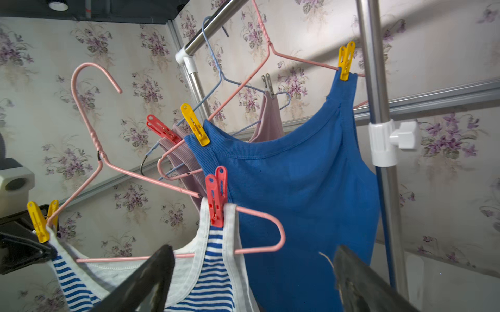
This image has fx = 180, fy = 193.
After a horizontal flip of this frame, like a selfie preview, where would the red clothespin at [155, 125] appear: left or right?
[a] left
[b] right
b
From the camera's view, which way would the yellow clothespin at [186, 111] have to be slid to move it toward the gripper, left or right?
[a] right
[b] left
a
